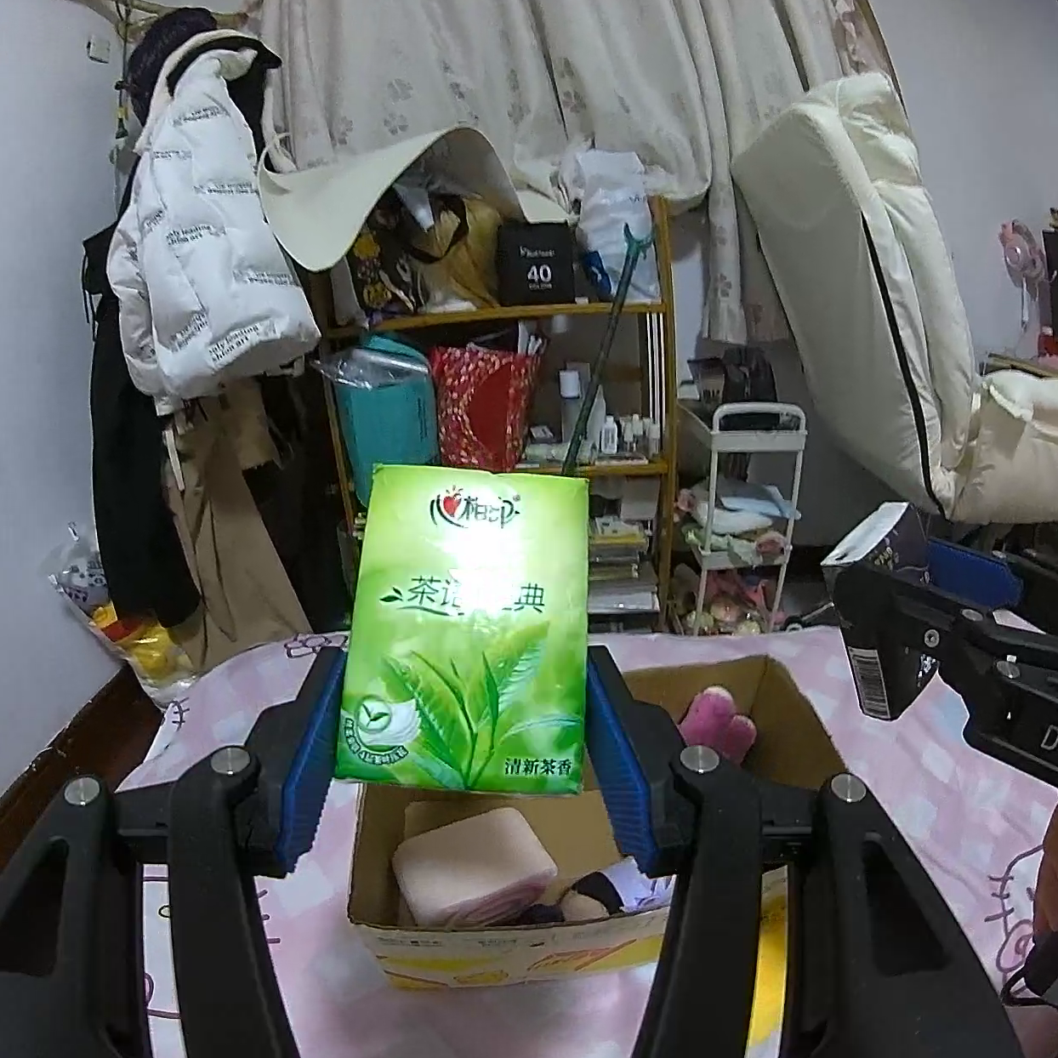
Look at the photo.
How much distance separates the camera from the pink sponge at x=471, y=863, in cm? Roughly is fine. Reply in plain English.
The range from the camera to the pink sponge at x=471, y=863 is 23 centimeters.

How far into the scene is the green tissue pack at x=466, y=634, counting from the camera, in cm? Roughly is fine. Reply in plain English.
Relative to the camera, the green tissue pack at x=466, y=634 sits at a depth of 11 centimeters.

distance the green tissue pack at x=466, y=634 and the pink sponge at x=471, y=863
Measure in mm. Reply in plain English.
The direct distance between the green tissue pack at x=466, y=634 and the pink sponge at x=471, y=863 works out to 198 millimeters.

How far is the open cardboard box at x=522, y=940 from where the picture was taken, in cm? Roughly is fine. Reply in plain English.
Relative to the camera, the open cardboard box at x=522, y=940 sits at a depth of 16 centimeters.

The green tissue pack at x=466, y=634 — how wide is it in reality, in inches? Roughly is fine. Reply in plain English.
A gripper closing on the green tissue pack at x=466, y=634 needs an opening of about 2 inches.

